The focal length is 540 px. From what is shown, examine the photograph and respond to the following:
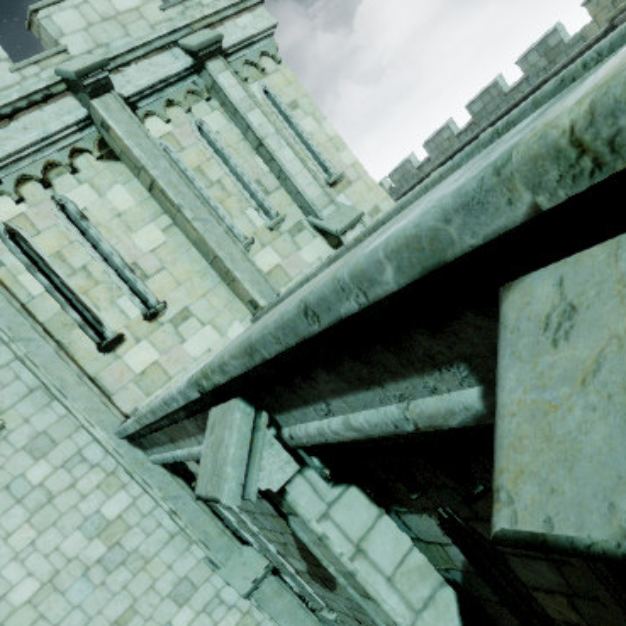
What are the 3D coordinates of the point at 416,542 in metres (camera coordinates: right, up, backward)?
(0.79, -1.76, -3.98)

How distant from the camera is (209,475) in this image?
381 cm

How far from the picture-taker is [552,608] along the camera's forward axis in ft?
10.3

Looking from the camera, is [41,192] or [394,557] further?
[41,192]

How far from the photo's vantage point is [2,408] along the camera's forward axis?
853 centimetres

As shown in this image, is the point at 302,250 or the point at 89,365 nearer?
the point at 89,365

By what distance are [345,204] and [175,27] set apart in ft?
15.5

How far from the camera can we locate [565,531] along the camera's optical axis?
3.65 feet

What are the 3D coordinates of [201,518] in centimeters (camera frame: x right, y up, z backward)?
(-184, -341, -876)

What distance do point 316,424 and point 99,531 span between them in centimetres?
681

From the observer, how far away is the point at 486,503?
2.93 metres

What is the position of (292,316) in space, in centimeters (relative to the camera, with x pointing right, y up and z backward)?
(-8, -2, -235)

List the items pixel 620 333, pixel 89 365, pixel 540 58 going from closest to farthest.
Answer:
pixel 620 333, pixel 89 365, pixel 540 58

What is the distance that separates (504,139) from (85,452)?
8.68m

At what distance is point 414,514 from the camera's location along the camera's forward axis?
3.67 m

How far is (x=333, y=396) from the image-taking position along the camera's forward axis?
114 inches

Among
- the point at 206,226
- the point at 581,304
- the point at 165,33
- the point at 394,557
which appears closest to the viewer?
the point at 581,304

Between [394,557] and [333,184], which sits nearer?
[394,557]

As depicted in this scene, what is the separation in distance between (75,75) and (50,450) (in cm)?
615

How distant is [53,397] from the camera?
8871 mm

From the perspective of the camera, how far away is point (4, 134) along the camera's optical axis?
31.2 feet

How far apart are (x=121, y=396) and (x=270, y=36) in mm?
8533

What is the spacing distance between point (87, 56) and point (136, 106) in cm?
114
